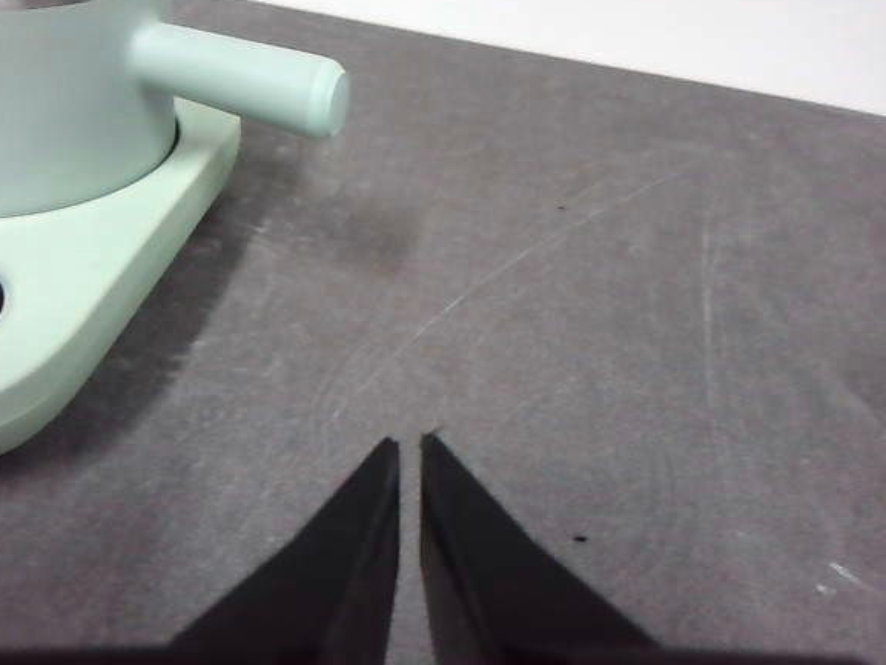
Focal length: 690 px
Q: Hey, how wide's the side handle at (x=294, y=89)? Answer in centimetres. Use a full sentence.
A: The true width of the side handle at (x=294, y=89) is 2.9 centimetres.
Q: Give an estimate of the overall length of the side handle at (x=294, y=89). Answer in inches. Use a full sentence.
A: The object referred to as the side handle at (x=294, y=89) is roughly 3.4 inches long.
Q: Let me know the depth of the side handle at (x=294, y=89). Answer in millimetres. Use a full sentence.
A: The range from the camera to the side handle at (x=294, y=89) is 265 millimetres.
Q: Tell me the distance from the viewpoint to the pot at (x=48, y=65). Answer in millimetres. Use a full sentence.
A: Looking through the camera, the pot at (x=48, y=65) is about 249 millimetres away.
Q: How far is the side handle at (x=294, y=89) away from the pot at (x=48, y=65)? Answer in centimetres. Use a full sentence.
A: The pot at (x=48, y=65) lies at a distance from the side handle at (x=294, y=89) of about 8.7 centimetres.
